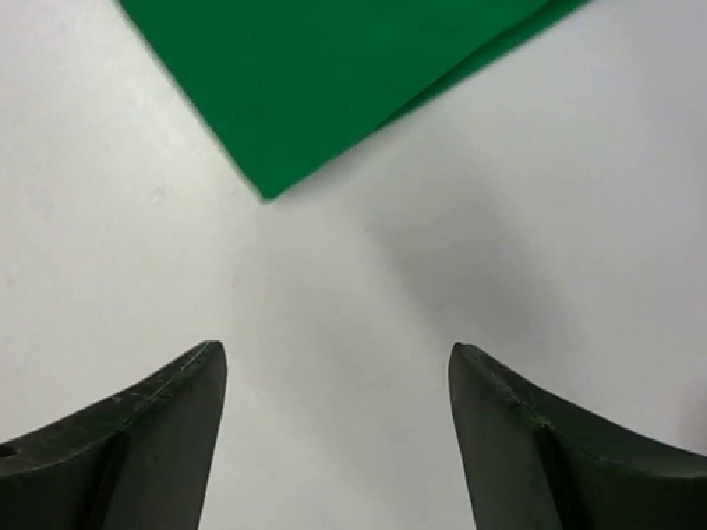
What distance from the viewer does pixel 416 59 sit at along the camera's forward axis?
22.4 cm

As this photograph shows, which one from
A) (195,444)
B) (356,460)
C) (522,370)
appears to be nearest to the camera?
(195,444)

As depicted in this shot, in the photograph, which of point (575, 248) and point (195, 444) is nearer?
point (195, 444)

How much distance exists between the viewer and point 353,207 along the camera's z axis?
0.819 ft

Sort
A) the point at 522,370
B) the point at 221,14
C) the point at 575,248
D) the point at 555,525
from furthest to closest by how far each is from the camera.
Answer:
1. the point at 522,370
2. the point at 575,248
3. the point at 221,14
4. the point at 555,525

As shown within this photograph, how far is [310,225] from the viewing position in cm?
25.3

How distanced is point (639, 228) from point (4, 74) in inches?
11.41

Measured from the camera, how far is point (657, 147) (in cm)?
23.5

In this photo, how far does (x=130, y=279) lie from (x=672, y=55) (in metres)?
0.258

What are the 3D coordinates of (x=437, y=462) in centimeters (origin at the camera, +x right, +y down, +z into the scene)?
(4.4, 10.4, 29.0)

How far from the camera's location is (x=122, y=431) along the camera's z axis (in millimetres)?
82

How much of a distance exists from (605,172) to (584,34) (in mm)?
57

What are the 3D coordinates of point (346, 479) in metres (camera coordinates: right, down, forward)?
(-0.004, 0.116, 0.296)

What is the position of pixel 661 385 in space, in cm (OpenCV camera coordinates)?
(15.0, 5.9, 26.9)

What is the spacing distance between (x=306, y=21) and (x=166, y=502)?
0.189 metres

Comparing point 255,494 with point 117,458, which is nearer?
point 117,458

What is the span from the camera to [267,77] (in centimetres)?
22.9

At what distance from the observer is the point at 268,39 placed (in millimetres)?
224

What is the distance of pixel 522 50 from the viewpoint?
8.90 inches

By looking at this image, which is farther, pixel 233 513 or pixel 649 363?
pixel 233 513

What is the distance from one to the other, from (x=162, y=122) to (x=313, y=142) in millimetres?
69

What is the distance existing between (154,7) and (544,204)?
18.5cm

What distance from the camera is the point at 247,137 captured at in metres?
0.236
